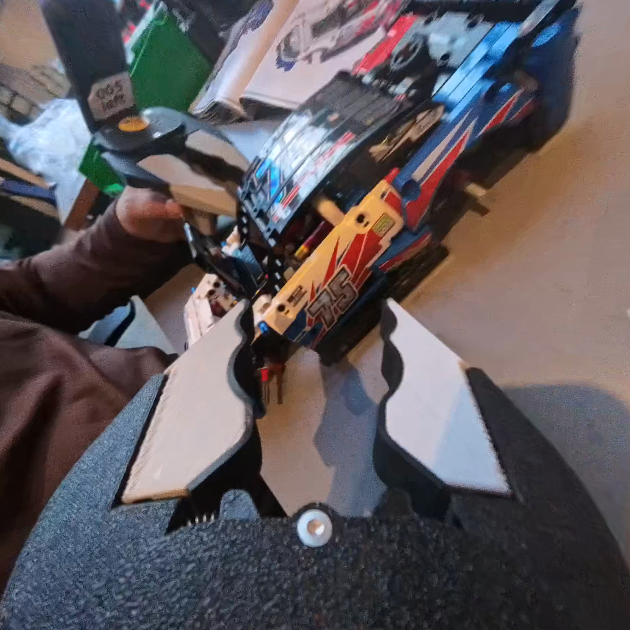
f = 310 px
measured depth of the surface at (x=188, y=608): 40mm
d_depth(the surface at (x=2, y=477), the surface at (x=280, y=310)): 57mm
the surface at (x=105, y=388) depth value: 298mm
lens-to-surface at (x=70, y=181) distance: 878mm
the surface at (x=613, y=234) range from camera: 126mm
range to the surface at (x=322, y=360): 190mm
